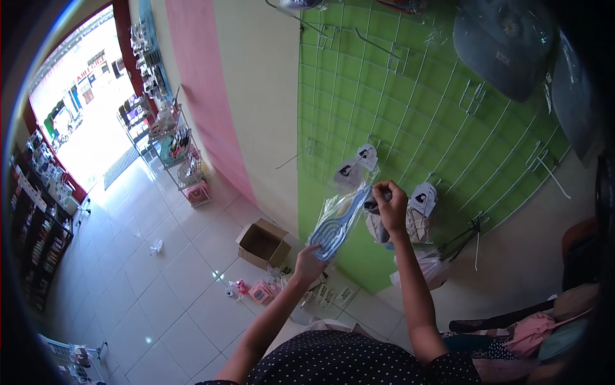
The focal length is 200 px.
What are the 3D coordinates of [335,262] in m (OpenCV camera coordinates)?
(0.175, 0.421, 1.257)

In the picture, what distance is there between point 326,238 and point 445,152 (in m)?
0.35

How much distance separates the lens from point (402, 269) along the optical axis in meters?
0.33

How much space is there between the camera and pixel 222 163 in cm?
142.8

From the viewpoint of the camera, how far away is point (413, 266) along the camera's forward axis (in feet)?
1.05

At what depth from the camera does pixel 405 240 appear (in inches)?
13.47

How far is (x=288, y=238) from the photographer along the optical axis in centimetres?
122.3

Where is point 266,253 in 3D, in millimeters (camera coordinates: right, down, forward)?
(-321, 407, 1418)

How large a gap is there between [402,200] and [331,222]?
0.588ft

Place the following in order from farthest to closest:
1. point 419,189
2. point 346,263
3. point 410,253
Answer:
1. point 346,263
2. point 419,189
3. point 410,253

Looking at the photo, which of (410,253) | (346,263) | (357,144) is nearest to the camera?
(410,253)

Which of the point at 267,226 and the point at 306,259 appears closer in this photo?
the point at 306,259

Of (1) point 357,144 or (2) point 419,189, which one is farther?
(1) point 357,144

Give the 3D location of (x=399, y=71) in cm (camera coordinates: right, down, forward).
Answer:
(17.3, -24.5, 28.9)

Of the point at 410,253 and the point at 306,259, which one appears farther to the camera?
the point at 306,259

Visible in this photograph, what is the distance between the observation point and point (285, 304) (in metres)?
0.38

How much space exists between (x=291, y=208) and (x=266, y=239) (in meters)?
0.33

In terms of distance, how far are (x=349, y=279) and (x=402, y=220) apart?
1.02m

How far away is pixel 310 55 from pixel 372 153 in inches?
11.53

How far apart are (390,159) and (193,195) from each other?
151.1 cm

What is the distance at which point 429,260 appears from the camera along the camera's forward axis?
48.2 centimetres

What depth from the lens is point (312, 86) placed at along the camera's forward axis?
0.45 meters

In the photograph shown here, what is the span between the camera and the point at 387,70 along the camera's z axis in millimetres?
306
